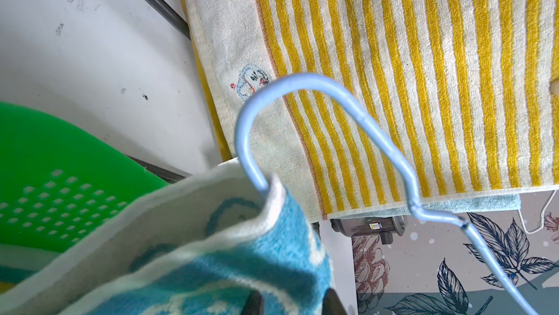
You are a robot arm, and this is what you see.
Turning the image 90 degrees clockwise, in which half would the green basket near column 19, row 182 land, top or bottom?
Top
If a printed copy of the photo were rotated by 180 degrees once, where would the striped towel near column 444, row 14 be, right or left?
Left
